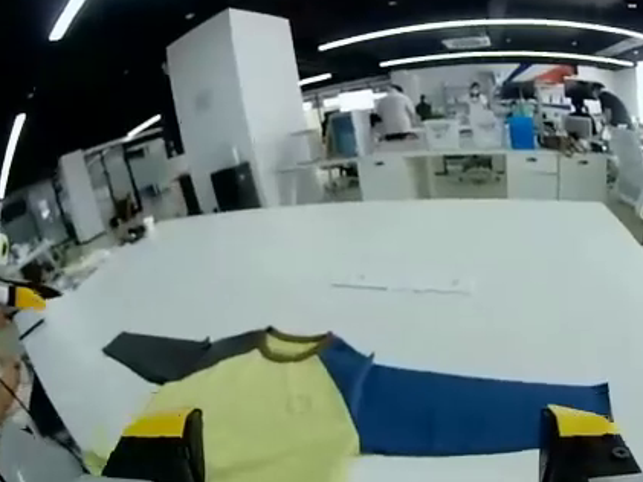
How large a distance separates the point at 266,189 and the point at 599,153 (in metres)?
2.885

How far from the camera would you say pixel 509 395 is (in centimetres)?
31.1

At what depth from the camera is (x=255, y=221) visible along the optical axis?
51.49 inches

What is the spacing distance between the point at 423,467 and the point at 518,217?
0.787m

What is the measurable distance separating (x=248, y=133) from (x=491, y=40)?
541.4 cm

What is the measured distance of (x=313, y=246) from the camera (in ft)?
2.992

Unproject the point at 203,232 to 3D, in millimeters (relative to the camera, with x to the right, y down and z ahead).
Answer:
(-516, -44, 1355)

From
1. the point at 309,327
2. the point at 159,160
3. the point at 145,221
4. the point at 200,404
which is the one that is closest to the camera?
the point at 200,404

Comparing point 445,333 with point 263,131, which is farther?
point 263,131

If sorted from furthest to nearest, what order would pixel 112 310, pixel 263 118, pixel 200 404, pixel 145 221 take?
pixel 263 118 > pixel 145 221 > pixel 112 310 > pixel 200 404

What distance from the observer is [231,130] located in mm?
2977

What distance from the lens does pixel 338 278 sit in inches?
27.86

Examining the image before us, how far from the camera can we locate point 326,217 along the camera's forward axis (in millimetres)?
1152

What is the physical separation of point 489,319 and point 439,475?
284mm

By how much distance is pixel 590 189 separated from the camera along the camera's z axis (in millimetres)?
1718

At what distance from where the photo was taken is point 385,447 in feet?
0.986

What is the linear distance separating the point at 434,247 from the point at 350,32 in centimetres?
512.5

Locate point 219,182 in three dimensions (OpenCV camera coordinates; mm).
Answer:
(-966, -558, 2909)

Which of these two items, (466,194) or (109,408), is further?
(466,194)

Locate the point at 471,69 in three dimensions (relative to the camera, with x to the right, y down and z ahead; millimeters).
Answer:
(3171, -3987, 5995)

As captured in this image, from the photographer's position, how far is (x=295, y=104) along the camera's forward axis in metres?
3.447

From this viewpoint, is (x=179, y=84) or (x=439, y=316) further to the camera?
(x=179, y=84)

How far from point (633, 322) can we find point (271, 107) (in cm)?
332.8
